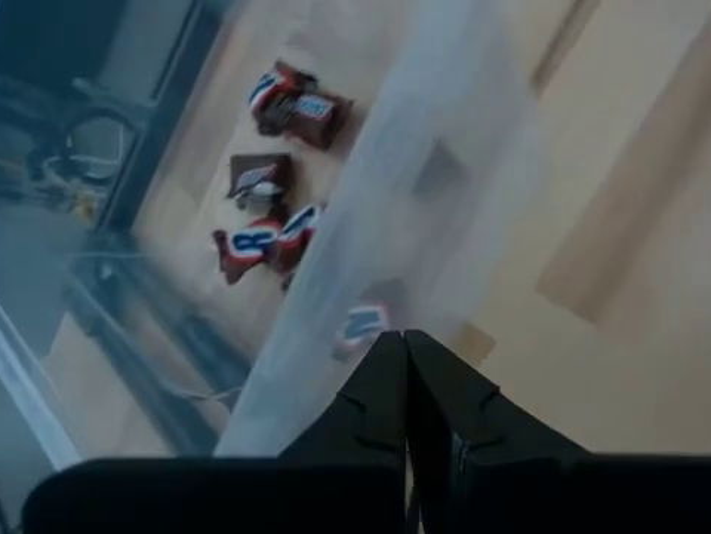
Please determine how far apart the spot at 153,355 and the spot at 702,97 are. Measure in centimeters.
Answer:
34.6 cm.
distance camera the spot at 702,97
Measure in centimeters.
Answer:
18.7 cm.
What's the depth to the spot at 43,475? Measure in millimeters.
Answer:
1981 mm.
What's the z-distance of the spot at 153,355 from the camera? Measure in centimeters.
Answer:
34.2 cm.
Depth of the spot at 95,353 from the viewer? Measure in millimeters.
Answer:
377 mm.
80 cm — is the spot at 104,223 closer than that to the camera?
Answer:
Yes.
